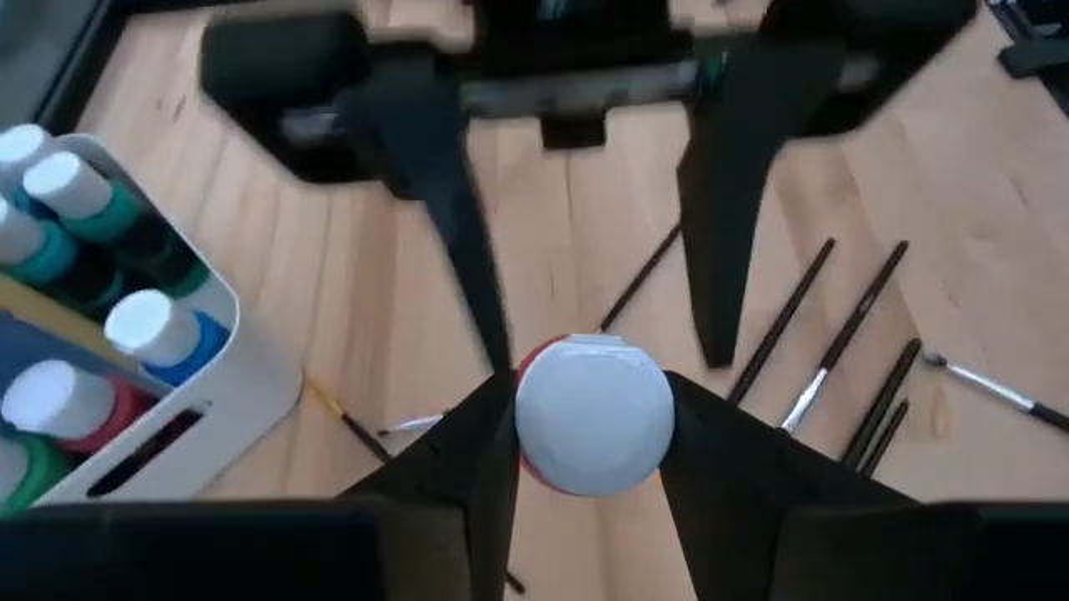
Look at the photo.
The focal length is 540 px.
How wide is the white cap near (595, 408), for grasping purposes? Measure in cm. From the image, the width of the white cap near (595, 408) is estimated at 2.6 cm.
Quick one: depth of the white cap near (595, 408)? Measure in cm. Looking through the camera, the white cap near (595, 408) is about 8.8 cm away.
